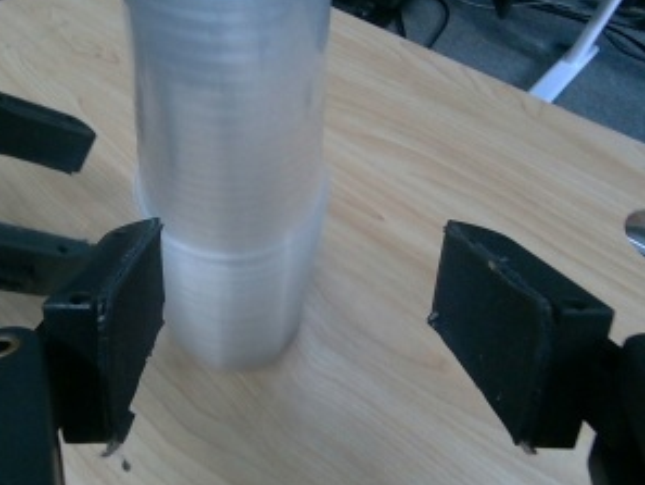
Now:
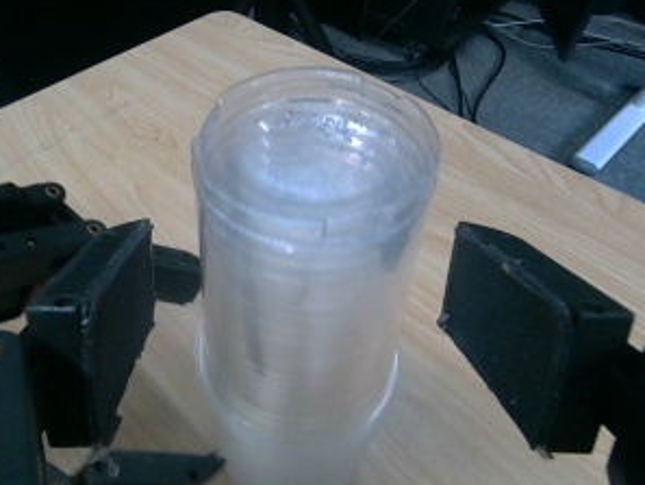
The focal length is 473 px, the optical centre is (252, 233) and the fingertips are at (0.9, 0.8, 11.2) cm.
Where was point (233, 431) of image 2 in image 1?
[171, 259]
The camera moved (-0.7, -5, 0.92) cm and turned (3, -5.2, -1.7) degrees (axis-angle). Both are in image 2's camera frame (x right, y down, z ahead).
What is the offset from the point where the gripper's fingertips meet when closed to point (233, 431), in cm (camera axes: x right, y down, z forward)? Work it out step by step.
Match in image 1: (171, 259)
Lens distortion: small
Without the rotation = (171, 259) rotated by (-3, 5.2, 1.7) degrees = (213, 282)
Parallax in y = 282 - 431 = -149 px
Pixels from centre = 282 - 233 = 49 px
Depth = (focal length * move down - pixels from centre * move ahead) / parallax = (473 * (-5) - 49 * 0.92) / (-149) = (-2365 - 45.08) / (-149) = -2410.08 / (-149) = 16.2 cm
Right of the camera = (x - centre x) * depth / focal length = (233 - 252) * 16.2 / 473 = -0.7 cm
Down from the camera = (y - centre y) * depth / focal length = (431 - 233) * 16.2 / 473 = 6.8 cm
Offset = (right, down, depth) - fingertips = (-0.7, 6.8, 16.2) - (0.9, 0.8, 11.2) = (-1.6, 6.0, 5.0) cm
If I closed now, would that point be between the fingertips? no
